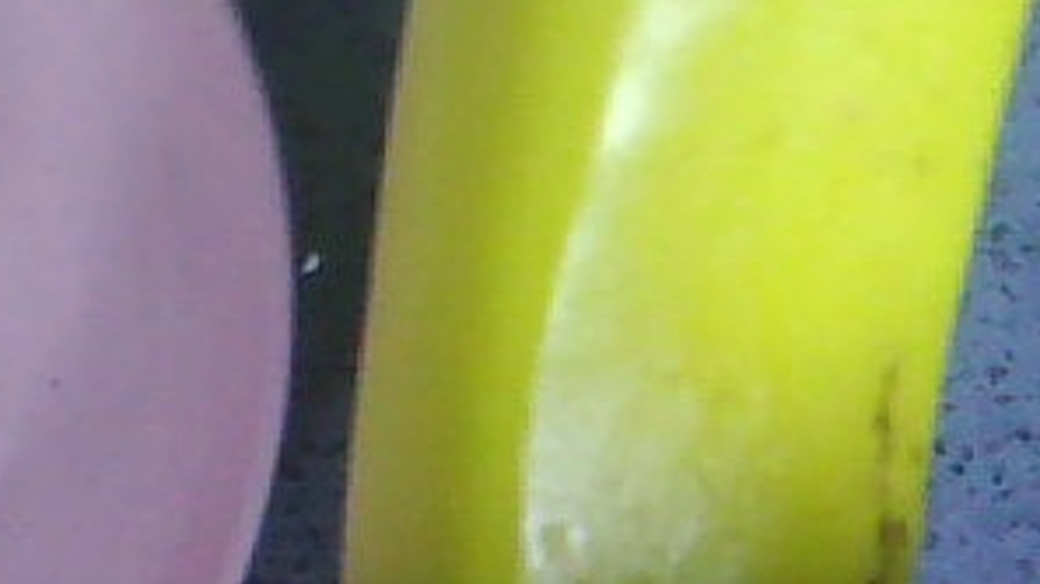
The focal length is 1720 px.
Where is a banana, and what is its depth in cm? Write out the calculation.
Position in the image: (716, 267)
Edge pixels: (368, 351), (934, 425)
Apparent span = sqrt((934 - 368)^2 + (425 - 351)^2) = 571 px
Physical span ≈ 4.0 cm
Distance from the camera = focal length * physical span / apparent span = 1720 * 4.0 / 571 = 12.0 cm
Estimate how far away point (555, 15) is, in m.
0.11
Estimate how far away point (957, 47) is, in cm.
11.7
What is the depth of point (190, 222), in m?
0.22
